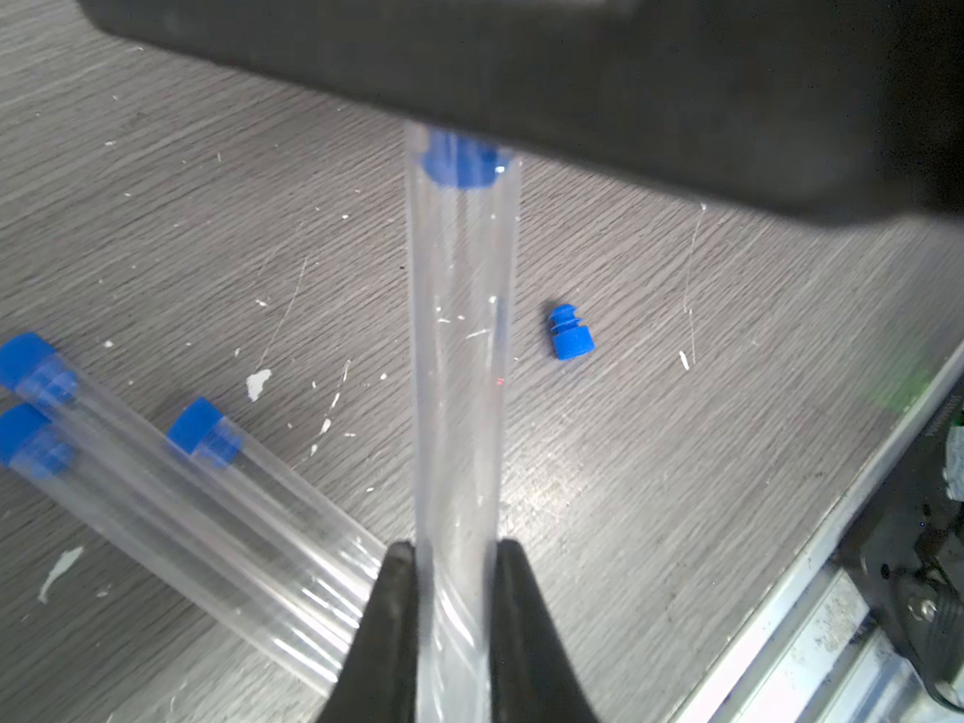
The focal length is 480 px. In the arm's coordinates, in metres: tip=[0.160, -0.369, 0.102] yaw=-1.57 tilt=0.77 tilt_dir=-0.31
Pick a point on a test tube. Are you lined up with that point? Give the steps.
Test tube: pixel (185, 545)
Where the gripper would land, going straight down: (372, 510)
Gap right in the picture ~ -0.061 m
Gap up in the picture ~ -0.008 m
Picture right, in the arm's axes = (cos(yaw), sin(yaw)) = (cos(-1.57), sin(-1.57)) = (0.001, -1.000)
Picture up, in the arm's axes = (-sin(yaw), cos(yaw)) = (1.000, 0.001)
Move = gap right * picture right + gap up * picture up = -0.061 * (0.001, -1.000) + (-0.008) * (1.000, 0.001) = (-0.008, 0.061) m
Target = tip + move = (0.160, -0.369) + (-0.008, 0.061) = (0.152, -0.308) m
Distance to move = sqrt((-0.008)**2 + 0.061**2) = 0.062 m
Lined up (within 0.02 m)? 0.062 >= 0.02, so no
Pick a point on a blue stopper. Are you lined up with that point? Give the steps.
Blue stopper: pixel (574, 341)
Where the gripper would land, going straight down: (372, 510)
Gap right in the picture ~ 0.079 m
Gap up in the picture ~ 0.060 m
Picture right, in the arm's axes = (cos(yaw), sin(yaw)) = (cos(-1.57), sin(-1.57)) = (0.001, -1.000)
Picture up, in the arm's axes = (-sin(yaw), cos(yaw)) = (1.000, 0.001)
Move = gap right * picture right + gap up * picture up = 0.079 * (0.001, -1.000) + 0.060 * (1.000, 0.001) = (0.060, -0.079) m
Target = tip + move = (0.160, -0.369) + (0.060, -0.079) = (0.220, -0.448) m
Distance to move = sqrt(0.060**2 + (-0.079)**2) = 0.099 m
Lined up (within 0.02 m)? 0.099 >= 0.02, so no
